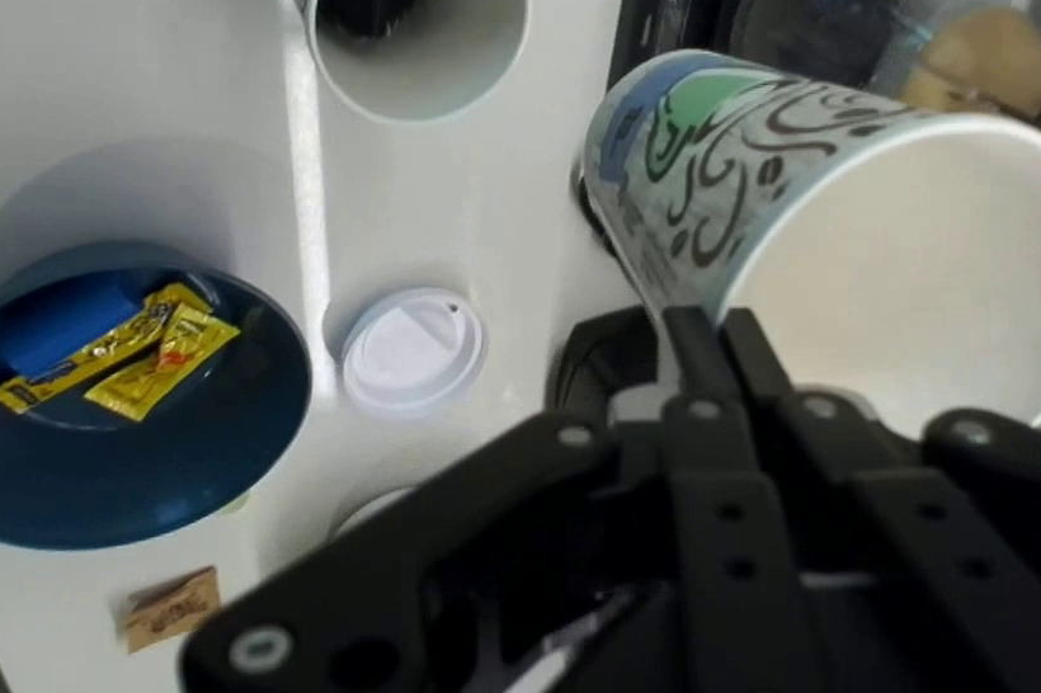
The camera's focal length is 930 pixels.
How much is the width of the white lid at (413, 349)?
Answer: 9.2 centimeters
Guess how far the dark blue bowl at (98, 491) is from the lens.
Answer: 47.7 centimeters
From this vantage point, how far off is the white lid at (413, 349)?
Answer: 59.2 centimeters
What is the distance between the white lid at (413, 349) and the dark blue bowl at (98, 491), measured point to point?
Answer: 19.4 centimeters
